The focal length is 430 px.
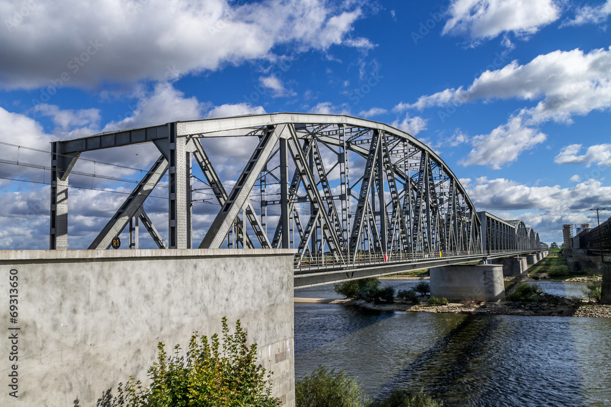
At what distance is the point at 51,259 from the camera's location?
27.5 ft

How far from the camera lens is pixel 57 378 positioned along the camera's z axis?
27.0ft

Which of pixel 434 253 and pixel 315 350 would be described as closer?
pixel 315 350

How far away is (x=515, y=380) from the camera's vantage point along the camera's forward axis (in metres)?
25.6

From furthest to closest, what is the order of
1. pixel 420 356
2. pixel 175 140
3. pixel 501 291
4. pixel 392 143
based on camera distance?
pixel 501 291
pixel 392 143
pixel 420 356
pixel 175 140

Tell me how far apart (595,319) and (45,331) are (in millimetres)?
49955

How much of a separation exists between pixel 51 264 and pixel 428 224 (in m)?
50.2

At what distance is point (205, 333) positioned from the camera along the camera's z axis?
11867 millimetres

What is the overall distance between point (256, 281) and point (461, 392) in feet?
51.9

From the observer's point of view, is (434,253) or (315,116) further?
(434,253)

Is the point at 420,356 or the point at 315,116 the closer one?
the point at 315,116

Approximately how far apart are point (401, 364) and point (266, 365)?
17674mm

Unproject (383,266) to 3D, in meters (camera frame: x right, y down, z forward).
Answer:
(5.51, 4.45, 30.28)

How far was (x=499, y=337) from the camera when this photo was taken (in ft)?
123

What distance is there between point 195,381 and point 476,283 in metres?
54.1

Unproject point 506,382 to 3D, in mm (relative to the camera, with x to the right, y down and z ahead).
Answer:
(11863, 10617, 25297)

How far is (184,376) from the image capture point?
1010cm

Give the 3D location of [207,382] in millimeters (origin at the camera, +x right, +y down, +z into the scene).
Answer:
(-2261, 4127, 9867)

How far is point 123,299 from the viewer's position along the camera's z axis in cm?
976

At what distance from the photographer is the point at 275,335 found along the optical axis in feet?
49.0

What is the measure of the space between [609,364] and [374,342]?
53.4ft

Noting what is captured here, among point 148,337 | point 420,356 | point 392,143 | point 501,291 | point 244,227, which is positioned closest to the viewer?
point 148,337

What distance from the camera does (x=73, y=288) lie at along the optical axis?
28.7 feet
